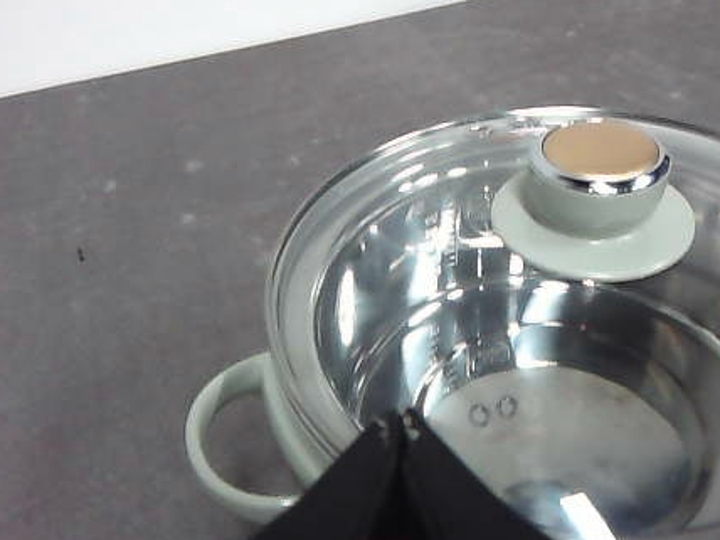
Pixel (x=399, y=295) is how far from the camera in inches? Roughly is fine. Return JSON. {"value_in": 14}
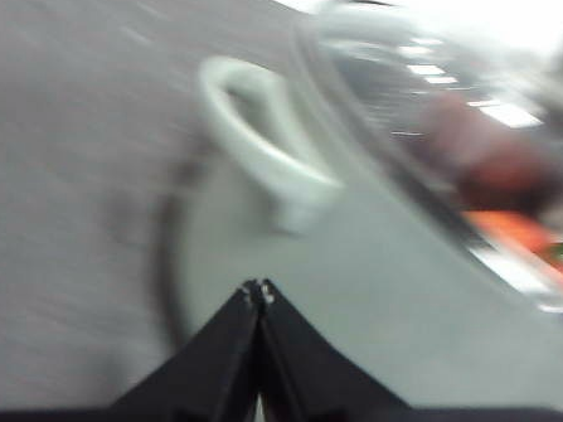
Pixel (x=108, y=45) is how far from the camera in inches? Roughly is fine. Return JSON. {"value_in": 18}
